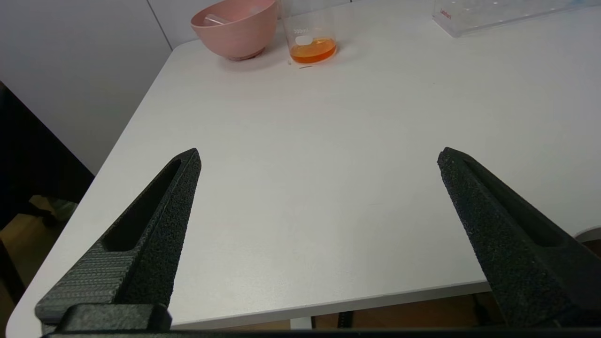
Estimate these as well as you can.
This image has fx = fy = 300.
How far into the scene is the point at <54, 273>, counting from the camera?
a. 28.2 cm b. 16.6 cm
a

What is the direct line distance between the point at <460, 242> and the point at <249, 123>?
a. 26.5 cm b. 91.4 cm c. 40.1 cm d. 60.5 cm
a

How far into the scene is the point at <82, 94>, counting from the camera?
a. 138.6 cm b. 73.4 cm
b

